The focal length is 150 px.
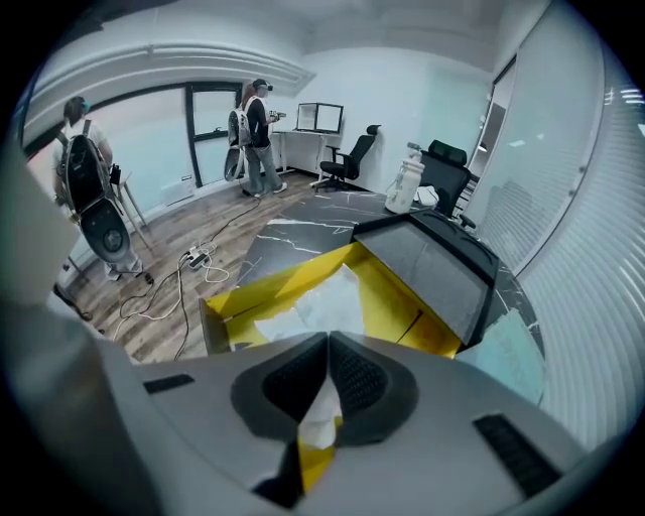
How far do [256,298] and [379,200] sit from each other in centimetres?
50.9

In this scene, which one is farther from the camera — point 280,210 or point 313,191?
point 313,191

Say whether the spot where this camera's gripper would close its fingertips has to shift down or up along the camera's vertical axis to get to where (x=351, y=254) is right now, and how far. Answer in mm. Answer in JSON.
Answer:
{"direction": "up", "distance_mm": 55}

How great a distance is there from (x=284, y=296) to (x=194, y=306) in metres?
1.059

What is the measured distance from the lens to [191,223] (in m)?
1.432

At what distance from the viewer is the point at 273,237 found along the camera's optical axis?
0.294 meters

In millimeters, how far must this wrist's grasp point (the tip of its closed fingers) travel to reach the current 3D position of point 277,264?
162

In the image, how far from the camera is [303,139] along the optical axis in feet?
8.374

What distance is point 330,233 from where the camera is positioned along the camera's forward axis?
32.5cm

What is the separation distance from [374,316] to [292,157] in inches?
141.68

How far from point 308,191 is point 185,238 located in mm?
1866

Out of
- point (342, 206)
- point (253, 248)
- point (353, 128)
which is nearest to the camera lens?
point (253, 248)

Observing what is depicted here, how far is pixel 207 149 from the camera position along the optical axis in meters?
1.787

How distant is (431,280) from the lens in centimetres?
17.2

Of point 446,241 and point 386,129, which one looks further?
point 386,129

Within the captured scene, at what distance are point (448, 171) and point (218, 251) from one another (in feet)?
7.080

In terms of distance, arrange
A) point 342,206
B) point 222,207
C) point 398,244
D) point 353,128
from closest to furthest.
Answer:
point 398,244
point 342,206
point 222,207
point 353,128

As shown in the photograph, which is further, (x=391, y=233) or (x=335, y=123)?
(x=335, y=123)

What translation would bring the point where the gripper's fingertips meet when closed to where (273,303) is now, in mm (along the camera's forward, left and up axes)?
(84, 63, -11)

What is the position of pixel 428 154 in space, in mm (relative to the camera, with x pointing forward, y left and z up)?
(1050, -906, 897)

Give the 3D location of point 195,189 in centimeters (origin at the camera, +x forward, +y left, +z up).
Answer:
(192.5, 216.7, 108.4)

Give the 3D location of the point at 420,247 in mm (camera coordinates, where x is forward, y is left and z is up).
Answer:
(223, -152, 13)

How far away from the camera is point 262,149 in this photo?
152.3 cm

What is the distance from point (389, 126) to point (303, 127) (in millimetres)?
1413

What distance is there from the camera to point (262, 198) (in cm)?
204.1

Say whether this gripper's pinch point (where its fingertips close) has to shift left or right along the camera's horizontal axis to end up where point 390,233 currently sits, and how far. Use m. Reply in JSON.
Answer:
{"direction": "right", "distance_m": 0.112}

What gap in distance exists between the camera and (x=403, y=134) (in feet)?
5.543
